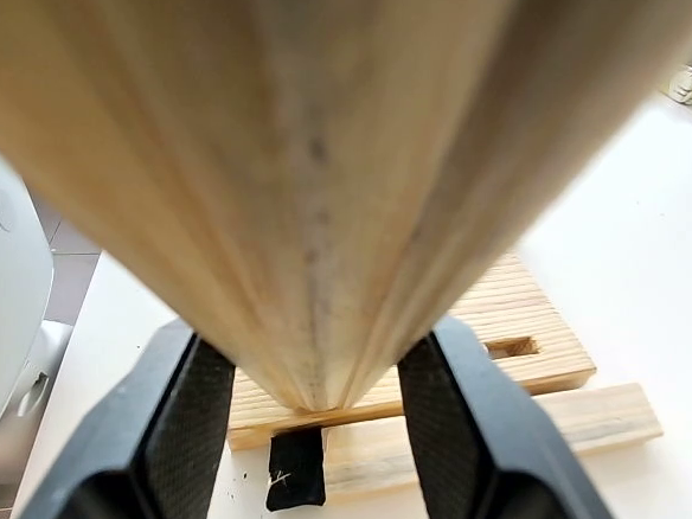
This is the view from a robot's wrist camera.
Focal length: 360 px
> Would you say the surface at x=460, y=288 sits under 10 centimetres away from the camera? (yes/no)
Yes
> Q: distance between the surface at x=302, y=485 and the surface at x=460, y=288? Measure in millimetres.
Just about 151 millimetres.
